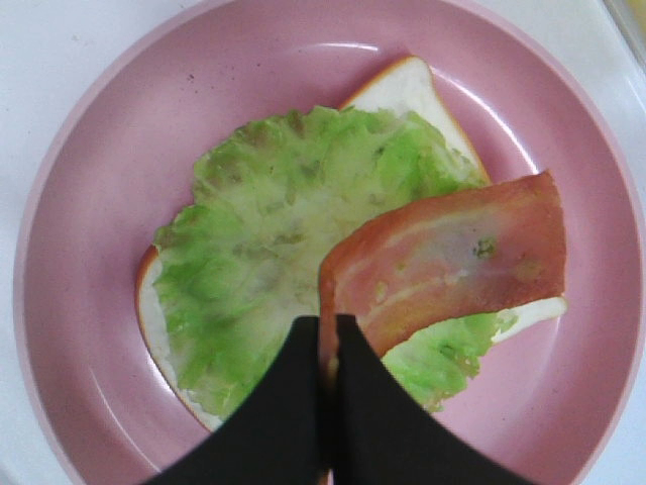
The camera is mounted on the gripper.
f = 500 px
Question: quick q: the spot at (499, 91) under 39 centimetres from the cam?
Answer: yes

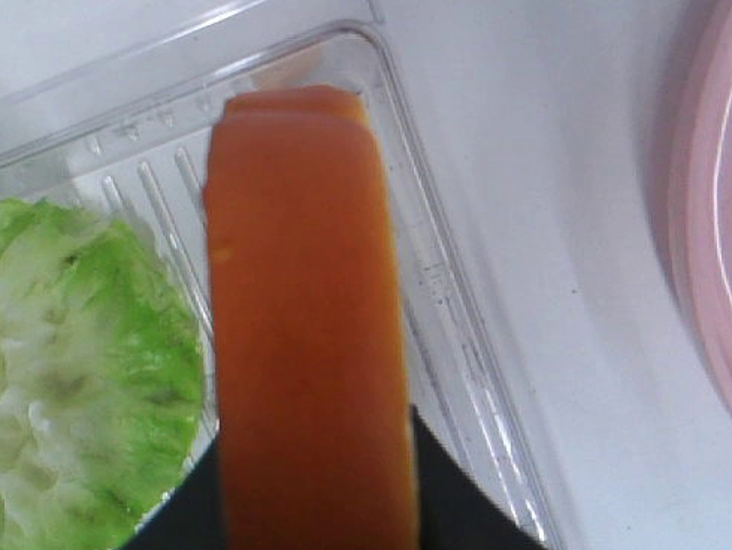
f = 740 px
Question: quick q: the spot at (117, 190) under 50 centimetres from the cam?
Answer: yes

